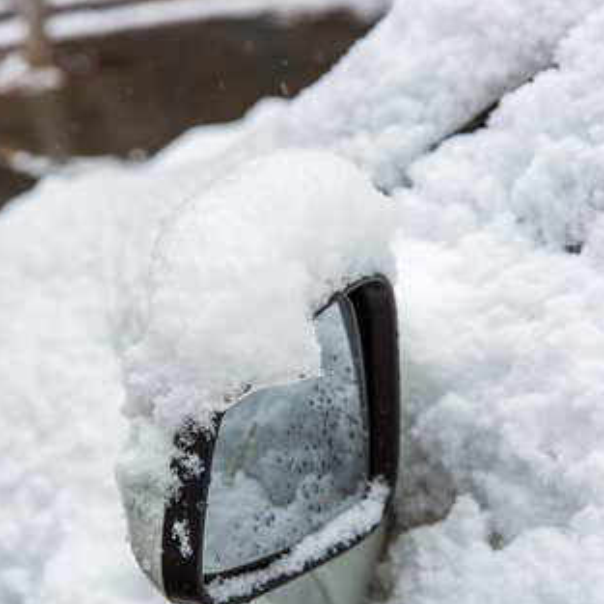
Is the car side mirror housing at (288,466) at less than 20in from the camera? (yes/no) No
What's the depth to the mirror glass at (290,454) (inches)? Approx. 33.8in
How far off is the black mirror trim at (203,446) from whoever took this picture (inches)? Approx. 30.1in
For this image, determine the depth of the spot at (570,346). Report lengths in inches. Approx. 33.2in
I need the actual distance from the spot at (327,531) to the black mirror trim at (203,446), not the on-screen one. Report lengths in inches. Approx. 5.2in
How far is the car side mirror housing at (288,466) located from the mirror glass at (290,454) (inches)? Approx. 0.3in
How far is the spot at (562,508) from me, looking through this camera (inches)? Approx. 32.0in
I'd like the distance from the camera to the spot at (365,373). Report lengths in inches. Approx. 34.7in
